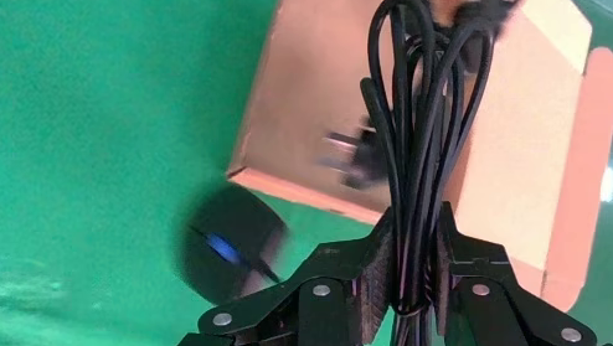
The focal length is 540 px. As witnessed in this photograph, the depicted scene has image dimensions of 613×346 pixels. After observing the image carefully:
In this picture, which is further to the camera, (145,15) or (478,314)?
(145,15)

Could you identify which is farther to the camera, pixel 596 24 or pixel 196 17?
pixel 596 24

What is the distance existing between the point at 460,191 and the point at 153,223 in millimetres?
264

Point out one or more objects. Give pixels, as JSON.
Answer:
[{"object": "bundled thin mouse cable", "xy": [418, 125]}]

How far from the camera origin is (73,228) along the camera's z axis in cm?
40.0

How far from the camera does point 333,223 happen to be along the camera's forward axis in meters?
0.460

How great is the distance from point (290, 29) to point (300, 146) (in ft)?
0.317

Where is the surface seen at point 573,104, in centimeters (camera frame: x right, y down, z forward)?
(28.9, -7.5, 55.8)

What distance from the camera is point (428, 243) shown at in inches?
5.53

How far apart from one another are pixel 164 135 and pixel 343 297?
0.339 m

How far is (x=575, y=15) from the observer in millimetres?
539

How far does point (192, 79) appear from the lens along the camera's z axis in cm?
43.5

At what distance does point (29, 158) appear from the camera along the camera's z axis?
396 mm

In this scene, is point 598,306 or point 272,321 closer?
point 272,321

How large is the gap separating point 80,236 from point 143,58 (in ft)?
0.446

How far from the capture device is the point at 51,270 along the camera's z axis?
0.394 meters

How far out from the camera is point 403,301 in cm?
14.1

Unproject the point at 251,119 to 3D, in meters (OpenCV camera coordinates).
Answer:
(-0.041, -0.041, 0.436)
